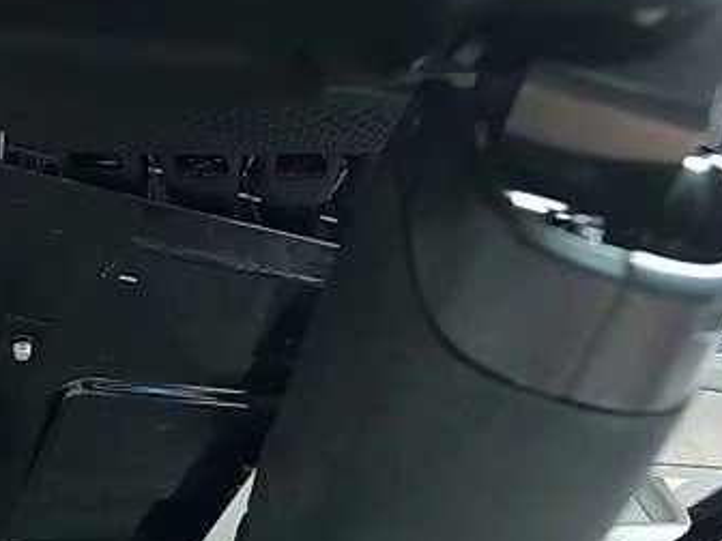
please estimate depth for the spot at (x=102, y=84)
About 6.4 centimetres
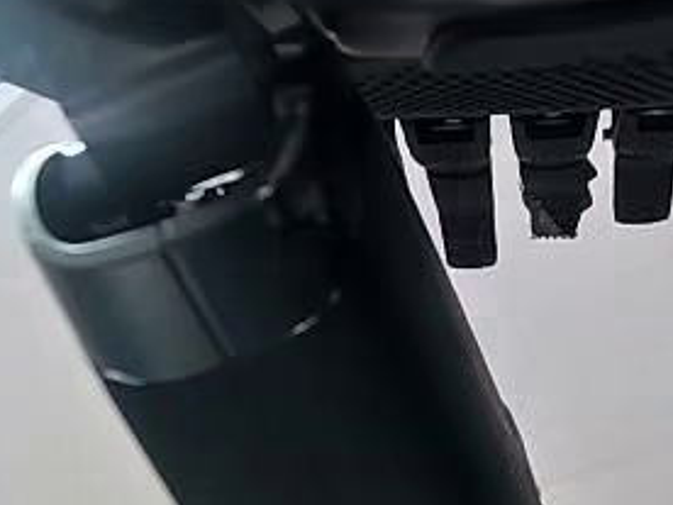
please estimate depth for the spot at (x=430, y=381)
About 6.6 centimetres
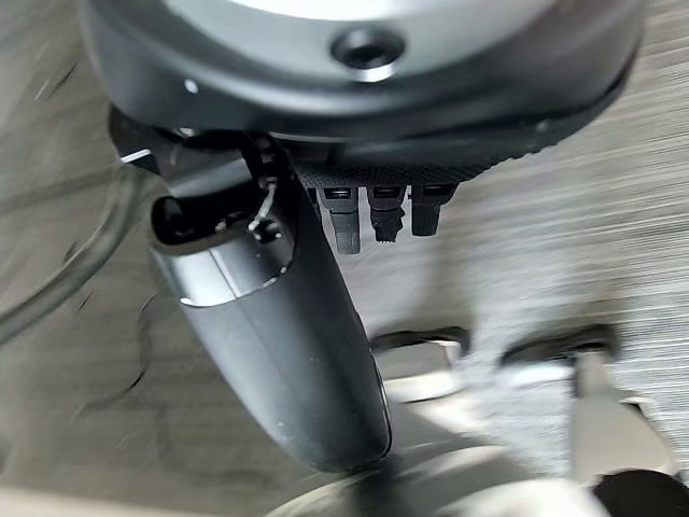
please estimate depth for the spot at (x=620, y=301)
About 51.1 centimetres
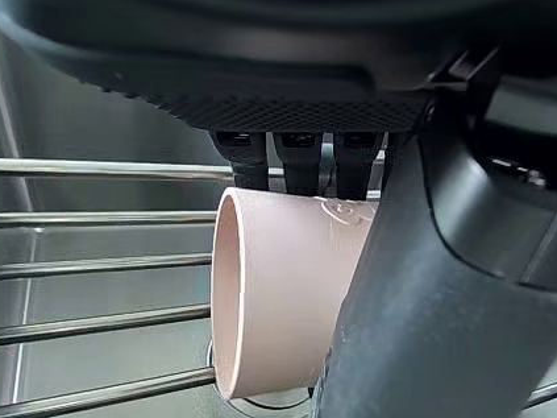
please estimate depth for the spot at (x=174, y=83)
About 6.7 centimetres
